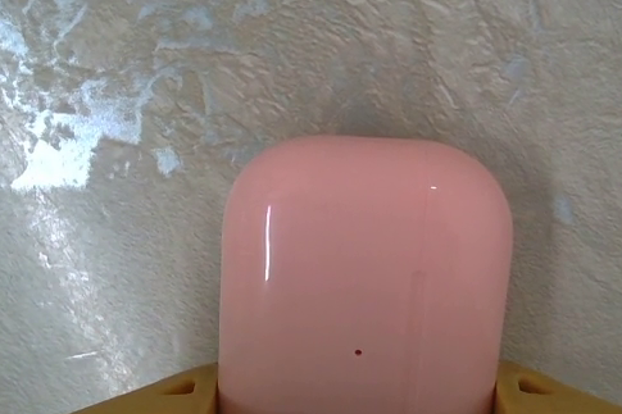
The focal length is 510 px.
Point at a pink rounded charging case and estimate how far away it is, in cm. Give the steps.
Position in the image: (366, 245)
Edge pixels: (221, 311), (500, 331)
Size in pixels = √((500 − 221)² + (331 − 311)²) = 280 px
True size ≈ 4.2 cm
Depth = focal length × true size ÷ size in pixels = 510 × 4.2 ÷ 280 = 7.7 cm
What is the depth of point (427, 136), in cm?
8.9
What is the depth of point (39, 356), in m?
0.095
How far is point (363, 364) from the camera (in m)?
0.073
